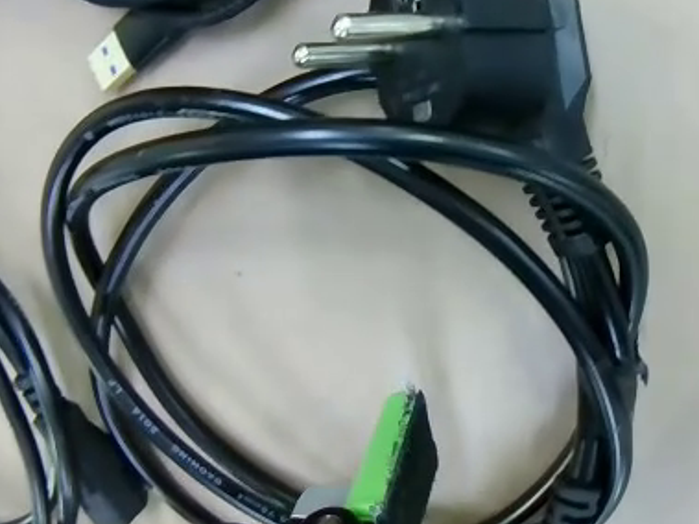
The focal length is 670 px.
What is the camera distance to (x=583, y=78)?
12.1cm

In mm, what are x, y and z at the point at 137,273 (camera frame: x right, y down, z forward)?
(-62, 4, 190)

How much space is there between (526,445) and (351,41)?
0.116m

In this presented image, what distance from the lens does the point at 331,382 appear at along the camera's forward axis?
182 millimetres

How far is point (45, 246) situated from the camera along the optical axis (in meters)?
0.159

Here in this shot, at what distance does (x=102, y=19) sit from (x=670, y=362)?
17.5 centimetres

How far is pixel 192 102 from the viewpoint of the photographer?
13.5 cm

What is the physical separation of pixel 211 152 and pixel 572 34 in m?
0.072

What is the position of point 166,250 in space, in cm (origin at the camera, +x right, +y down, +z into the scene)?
(-5.2, -0.3, 18.4)

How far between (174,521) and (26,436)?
0.065m

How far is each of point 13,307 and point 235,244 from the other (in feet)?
0.239

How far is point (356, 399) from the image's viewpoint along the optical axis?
0.597ft

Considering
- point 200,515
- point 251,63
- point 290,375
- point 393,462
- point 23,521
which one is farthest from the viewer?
point 23,521

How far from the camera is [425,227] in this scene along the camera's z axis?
159mm

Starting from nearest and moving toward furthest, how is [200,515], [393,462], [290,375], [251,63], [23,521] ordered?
1. [393,462]
2. [251,63]
3. [290,375]
4. [200,515]
5. [23,521]

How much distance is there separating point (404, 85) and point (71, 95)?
110mm

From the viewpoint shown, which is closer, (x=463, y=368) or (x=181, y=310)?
(x=463, y=368)

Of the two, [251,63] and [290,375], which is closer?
[251,63]

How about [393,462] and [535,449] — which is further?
[535,449]

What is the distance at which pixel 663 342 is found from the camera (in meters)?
0.151

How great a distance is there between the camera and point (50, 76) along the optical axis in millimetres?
178

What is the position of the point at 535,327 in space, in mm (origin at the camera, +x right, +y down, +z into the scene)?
(45, 17, 160)

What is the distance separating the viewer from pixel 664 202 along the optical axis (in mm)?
140
